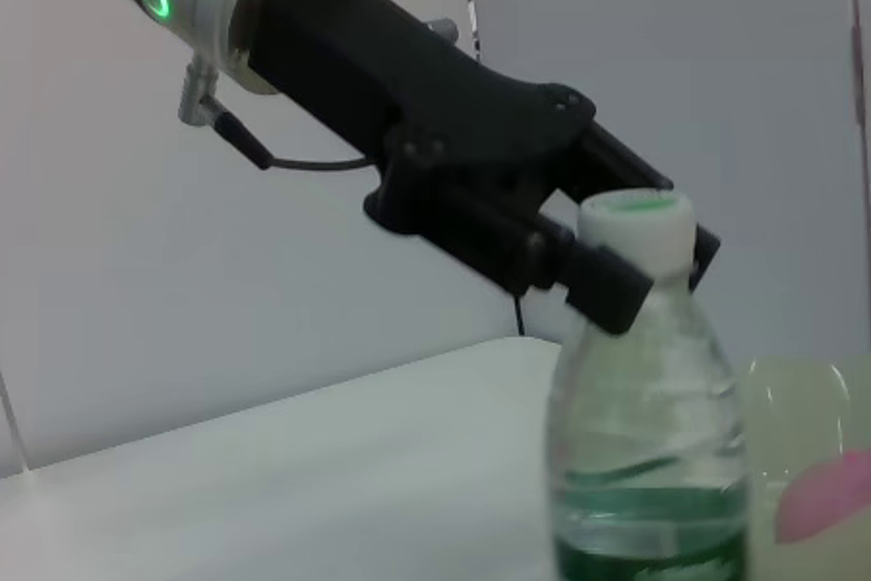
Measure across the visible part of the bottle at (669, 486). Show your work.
Physical size ~ 5.7 cm
Edge pixels: (551, 493), (746, 483)
Size in the image = sqrt((746 - 551)**2 + (493 - 483)**2) = 195 px
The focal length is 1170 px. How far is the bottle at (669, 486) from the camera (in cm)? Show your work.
Depth = focal length * physical size / size in the image = 1170 * 5.7 / 195 = 34.2 cm
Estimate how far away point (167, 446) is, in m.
0.812
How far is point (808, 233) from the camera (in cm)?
64.8
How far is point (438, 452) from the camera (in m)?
0.718
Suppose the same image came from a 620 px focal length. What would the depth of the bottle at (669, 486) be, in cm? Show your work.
Depth = focal length * physical size / size in the image = 620 * 5.7 / 195 = 18.1 cm
